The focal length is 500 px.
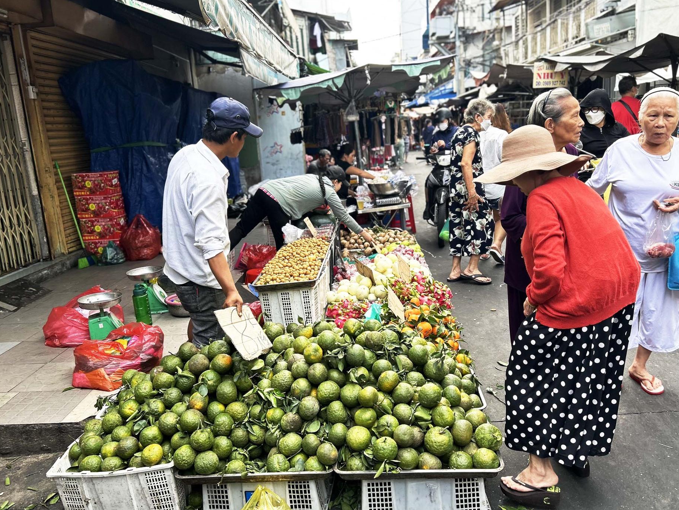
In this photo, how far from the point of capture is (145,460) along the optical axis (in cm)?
237

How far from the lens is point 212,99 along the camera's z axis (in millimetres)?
10720

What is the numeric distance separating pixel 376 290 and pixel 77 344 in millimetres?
2816

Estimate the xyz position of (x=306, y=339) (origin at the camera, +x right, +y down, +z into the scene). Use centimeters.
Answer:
(-20, 49, 293)

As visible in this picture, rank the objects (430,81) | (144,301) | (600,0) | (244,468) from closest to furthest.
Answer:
(244,468)
(144,301)
(430,81)
(600,0)

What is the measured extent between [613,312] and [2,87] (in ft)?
24.0

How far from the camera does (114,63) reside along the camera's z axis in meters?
7.65

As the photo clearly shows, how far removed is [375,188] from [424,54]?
57856 millimetres

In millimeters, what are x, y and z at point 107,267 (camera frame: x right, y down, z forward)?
(-3464, 192, 7439)

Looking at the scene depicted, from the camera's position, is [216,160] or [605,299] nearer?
[605,299]

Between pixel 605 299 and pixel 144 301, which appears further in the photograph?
pixel 144 301

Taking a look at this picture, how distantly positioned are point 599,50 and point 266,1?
9.73m

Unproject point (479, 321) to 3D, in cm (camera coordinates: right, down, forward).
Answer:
(148, 70, 528)

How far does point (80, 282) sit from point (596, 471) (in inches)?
249

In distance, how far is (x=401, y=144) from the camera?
85.4 feet

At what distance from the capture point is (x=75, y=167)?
7.76 meters

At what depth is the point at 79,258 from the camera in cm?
744

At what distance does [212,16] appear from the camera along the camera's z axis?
13.9ft

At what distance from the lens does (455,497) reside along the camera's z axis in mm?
2318

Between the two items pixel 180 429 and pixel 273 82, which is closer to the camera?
pixel 180 429

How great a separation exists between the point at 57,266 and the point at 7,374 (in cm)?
320

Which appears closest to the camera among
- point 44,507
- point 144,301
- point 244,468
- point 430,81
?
point 244,468

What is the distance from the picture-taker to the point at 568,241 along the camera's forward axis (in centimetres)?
236
